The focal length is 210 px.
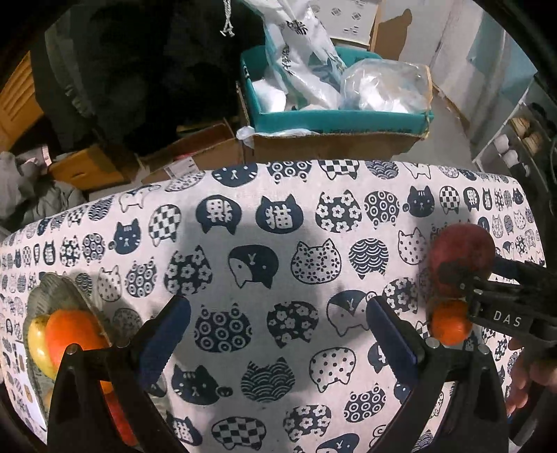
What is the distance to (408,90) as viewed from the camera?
0.897ft

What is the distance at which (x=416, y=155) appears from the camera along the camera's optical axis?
2.386 feet

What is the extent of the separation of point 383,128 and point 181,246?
0.35 meters

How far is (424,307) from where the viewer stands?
15.9 cm

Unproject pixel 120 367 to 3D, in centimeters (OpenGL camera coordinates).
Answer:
(-5.5, -4.7, -4.9)

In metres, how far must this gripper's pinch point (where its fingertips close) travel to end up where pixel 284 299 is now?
0.03

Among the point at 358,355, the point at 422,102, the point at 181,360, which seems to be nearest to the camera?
the point at 181,360

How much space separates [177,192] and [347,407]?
231 millimetres

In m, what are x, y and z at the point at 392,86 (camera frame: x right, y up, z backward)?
(0.213, 0.273, -0.279)

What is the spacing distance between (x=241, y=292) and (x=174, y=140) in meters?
0.61

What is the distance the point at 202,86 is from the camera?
1.160 ft

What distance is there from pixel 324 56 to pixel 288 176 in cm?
25.7

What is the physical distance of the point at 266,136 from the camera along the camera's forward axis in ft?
0.94

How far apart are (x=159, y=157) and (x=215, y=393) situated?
0.62 meters

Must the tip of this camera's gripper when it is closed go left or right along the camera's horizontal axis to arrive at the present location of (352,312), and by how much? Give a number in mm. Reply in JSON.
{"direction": "right", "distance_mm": 60}

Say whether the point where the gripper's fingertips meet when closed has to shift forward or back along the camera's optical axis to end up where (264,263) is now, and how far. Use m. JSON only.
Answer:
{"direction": "forward", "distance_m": 0.031}

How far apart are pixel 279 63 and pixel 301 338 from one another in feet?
1.25

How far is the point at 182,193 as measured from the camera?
166mm

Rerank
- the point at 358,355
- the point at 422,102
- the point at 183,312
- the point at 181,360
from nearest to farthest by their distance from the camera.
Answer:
1. the point at 183,312
2. the point at 181,360
3. the point at 358,355
4. the point at 422,102

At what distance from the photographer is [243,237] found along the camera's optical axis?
16.4 cm

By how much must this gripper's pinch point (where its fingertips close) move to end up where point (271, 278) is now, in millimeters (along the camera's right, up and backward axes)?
(-4, 2, -28)

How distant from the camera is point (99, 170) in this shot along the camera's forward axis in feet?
1.64

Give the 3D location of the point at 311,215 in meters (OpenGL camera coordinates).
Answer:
(0.029, 0.017, -0.177)

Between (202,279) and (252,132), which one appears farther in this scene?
(252,132)

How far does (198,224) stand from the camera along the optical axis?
15.6 centimetres

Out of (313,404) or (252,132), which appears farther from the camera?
(252,132)

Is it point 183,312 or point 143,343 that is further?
point 183,312
